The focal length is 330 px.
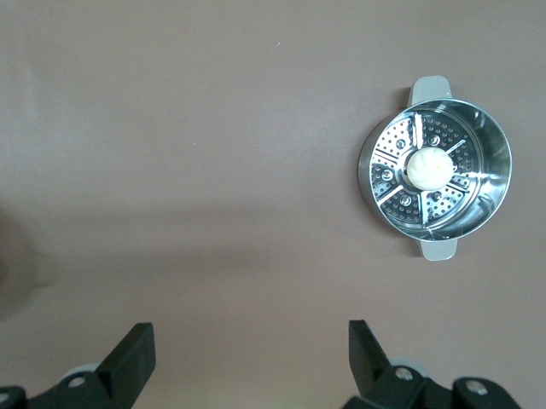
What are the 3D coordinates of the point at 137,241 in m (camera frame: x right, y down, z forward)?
(-0.263, 0.068, 0.629)

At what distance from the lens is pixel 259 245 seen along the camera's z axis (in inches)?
24.78

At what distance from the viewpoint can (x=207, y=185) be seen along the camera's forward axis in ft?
2.017

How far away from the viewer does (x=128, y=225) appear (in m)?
0.625

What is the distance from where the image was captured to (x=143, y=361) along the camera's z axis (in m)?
0.137

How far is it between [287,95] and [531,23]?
44.7cm

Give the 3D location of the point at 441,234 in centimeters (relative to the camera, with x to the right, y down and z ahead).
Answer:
(29.7, 5.2, 58.6)

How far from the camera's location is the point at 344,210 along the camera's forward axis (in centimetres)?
62.1

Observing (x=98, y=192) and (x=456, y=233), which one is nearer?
(x=456, y=233)

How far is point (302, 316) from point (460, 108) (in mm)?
469

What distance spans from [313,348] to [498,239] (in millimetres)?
417

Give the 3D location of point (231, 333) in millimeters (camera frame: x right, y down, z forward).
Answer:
(-86, 253, 652)

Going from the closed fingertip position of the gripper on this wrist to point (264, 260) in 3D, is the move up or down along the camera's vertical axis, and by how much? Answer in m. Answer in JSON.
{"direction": "down", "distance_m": 0.045}

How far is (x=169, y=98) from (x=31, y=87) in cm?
25.2

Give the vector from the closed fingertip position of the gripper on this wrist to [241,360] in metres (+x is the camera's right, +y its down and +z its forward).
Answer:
(-0.056, 0.250, 0.495)

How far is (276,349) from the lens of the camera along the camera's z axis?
0.656 meters

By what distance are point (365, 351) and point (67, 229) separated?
0.664 m

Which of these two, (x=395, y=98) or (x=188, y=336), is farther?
(x=188, y=336)

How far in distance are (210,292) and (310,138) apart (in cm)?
35.1

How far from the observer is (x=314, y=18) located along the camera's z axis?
1.893ft

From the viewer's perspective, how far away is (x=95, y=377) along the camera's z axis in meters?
0.108

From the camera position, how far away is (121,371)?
11.6cm

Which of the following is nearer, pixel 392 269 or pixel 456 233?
pixel 456 233

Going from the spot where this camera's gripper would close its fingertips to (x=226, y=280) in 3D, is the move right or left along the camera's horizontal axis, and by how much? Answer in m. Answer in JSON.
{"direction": "left", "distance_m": 0.083}

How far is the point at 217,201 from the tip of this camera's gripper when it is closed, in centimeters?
47.0
